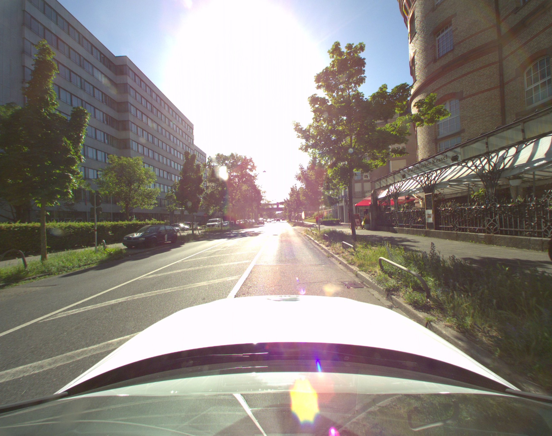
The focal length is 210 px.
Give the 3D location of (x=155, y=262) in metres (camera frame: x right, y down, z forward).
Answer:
(-5.15, 1.86, 8.52)

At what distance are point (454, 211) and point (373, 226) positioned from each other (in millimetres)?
7007

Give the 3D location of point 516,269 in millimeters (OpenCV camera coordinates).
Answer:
(3297, 732, 2883)

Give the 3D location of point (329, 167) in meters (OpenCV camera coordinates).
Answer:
(2.16, -2.09, 8.88)

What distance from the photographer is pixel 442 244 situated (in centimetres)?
743

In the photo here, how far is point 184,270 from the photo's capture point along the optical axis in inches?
253

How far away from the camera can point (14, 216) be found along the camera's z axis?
84.2 feet

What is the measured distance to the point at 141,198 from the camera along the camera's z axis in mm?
28155

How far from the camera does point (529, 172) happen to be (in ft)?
28.6

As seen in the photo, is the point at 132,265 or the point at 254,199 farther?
the point at 254,199

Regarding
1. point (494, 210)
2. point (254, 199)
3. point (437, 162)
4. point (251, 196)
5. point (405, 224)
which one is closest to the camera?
point (494, 210)

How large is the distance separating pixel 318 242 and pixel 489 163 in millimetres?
7472

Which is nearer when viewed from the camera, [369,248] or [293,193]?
[369,248]

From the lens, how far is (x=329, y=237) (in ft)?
38.6

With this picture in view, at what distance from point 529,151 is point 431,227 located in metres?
4.17

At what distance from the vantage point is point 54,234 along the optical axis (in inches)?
465

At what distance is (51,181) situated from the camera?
7.62 m

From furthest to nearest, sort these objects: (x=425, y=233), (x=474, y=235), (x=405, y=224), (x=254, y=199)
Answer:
(x=254, y=199) > (x=405, y=224) > (x=425, y=233) > (x=474, y=235)

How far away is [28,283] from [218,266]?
5833 mm

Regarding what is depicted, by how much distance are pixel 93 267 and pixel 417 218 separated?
1511cm

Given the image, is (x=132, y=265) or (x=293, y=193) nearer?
(x=132, y=265)

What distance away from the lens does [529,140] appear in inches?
289

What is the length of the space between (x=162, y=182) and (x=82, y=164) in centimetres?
5007
